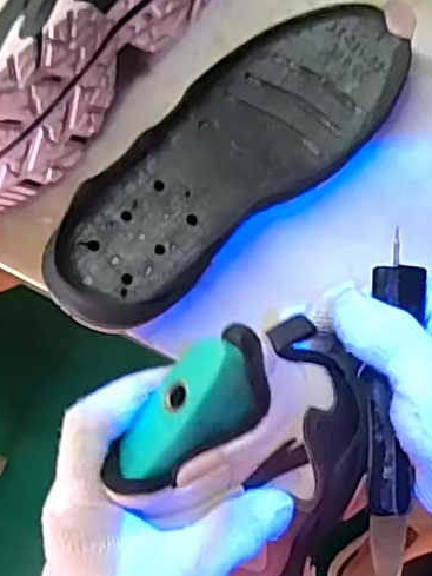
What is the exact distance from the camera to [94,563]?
0.325 meters

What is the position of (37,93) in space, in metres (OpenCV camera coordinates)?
(-0.095, -0.103, 0.405)

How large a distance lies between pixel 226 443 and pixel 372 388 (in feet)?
0.273

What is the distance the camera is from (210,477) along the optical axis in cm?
33.6

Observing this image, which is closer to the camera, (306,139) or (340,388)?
(340,388)

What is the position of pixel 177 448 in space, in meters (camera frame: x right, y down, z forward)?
(-0.018, 0.076, 0.330)

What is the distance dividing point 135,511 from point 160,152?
0.222 m

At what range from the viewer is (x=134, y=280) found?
43.2 centimetres

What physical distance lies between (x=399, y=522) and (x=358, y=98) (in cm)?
26.0

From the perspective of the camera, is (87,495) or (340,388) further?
(340,388)

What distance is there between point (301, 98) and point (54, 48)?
6.04 inches

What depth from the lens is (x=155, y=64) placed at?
1.588ft

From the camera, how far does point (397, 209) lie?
45.9cm

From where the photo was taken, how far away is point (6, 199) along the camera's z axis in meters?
0.455

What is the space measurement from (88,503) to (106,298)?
13.5 centimetres

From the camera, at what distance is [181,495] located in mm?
335

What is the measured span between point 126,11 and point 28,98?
0.080 meters

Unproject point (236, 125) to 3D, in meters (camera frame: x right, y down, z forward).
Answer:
(0.014, -0.100, 0.460)

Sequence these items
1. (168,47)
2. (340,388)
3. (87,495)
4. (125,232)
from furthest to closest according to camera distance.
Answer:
(168,47), (125,232), (340,388), (87,495)

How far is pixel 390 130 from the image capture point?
0.467 m

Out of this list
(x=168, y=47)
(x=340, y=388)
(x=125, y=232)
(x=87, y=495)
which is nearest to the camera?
(x=87, y=495)

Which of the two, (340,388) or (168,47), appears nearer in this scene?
(340,388)

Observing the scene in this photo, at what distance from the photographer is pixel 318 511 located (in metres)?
0.365
